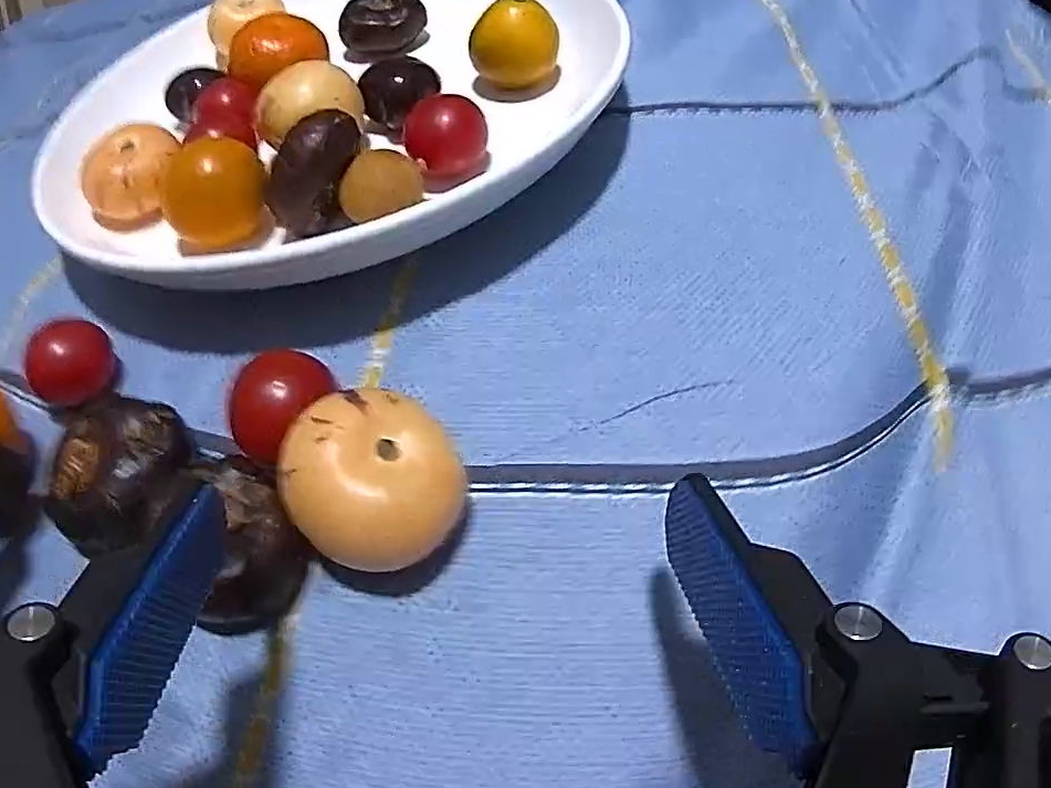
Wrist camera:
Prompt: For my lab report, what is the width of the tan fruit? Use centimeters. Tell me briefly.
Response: Looks like 3.8 centimetres.

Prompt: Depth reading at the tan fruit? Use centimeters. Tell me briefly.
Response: The depth is 13.6 centimetres.

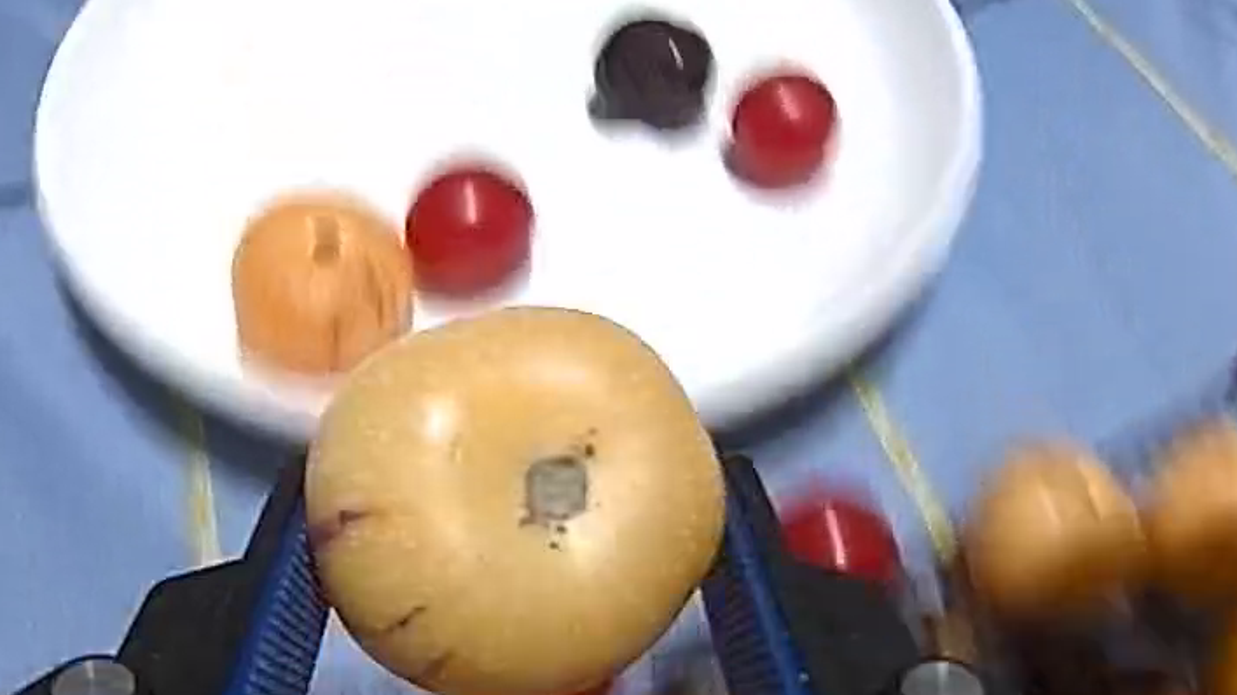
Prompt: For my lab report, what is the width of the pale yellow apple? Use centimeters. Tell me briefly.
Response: Looks like 4.1 centimetres.

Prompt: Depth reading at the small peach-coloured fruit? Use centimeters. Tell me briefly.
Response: The depth is 22.9 centimetres.

